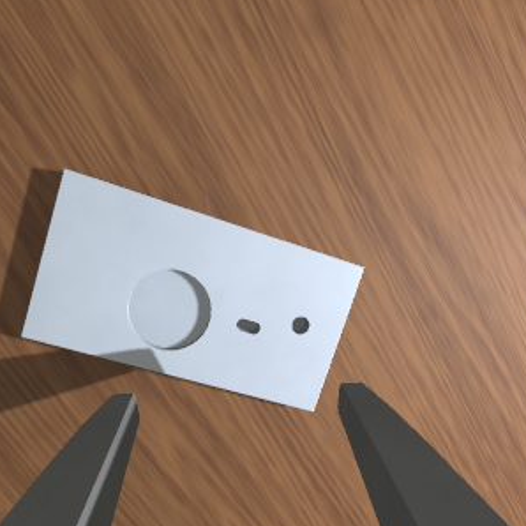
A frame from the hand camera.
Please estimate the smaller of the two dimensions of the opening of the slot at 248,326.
6 mm

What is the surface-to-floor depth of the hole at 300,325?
9 mm

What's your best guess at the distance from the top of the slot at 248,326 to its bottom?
10 mm

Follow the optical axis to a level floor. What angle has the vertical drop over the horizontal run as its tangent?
79 degrees

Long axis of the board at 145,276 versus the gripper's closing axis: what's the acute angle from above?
20 degrees

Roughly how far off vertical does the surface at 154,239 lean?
90 degrees

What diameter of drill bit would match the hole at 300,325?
9 mm

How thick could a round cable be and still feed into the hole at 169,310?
40 mm

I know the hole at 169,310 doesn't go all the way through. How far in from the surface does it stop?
4 mm

